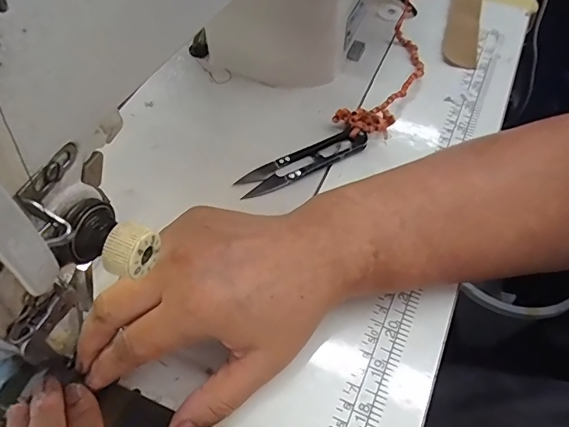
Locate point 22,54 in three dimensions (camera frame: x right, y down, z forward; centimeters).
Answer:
(-7.0, -4.3, 12.5)

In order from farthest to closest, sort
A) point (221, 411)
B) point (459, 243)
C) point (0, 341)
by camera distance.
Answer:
point (459, 243) → point (221, 411) → point (0, 341)

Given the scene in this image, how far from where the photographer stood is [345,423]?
0.244 metres

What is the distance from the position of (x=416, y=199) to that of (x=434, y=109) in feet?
0.459

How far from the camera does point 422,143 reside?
353 mm

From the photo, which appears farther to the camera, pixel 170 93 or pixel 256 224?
pixel 170 93

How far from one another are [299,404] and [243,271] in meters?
0.082

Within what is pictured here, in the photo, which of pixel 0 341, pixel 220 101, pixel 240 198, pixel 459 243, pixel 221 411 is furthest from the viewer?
pixel 220 101

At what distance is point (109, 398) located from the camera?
25.2 centimetres

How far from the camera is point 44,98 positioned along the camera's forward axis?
0.443ft

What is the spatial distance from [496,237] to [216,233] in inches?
6.09

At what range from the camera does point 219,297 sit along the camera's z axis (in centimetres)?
22.2

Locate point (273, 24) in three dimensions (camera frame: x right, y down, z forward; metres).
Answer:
(-0.009, -0.148, 0.363)

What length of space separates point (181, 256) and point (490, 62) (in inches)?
12.74

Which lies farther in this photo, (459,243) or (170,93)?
(170,93)

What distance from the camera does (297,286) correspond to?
0.780 feet

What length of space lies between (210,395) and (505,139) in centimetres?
22.7

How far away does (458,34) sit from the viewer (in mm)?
409

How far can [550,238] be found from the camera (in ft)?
0.857

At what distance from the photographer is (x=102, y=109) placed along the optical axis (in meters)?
0.163

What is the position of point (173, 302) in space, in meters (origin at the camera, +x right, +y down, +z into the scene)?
(-0.053, 0.042, 0.220)

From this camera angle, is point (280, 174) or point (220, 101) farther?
point (220, 101)

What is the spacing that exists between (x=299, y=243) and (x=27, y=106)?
0.489ft
